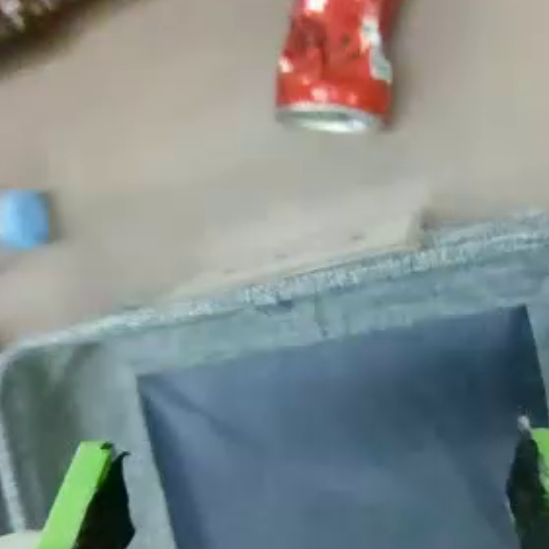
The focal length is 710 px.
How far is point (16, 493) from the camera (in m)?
0.295
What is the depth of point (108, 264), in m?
0.384
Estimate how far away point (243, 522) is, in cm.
35.6
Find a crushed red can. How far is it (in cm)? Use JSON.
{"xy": [335, 75], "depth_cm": 31.0}
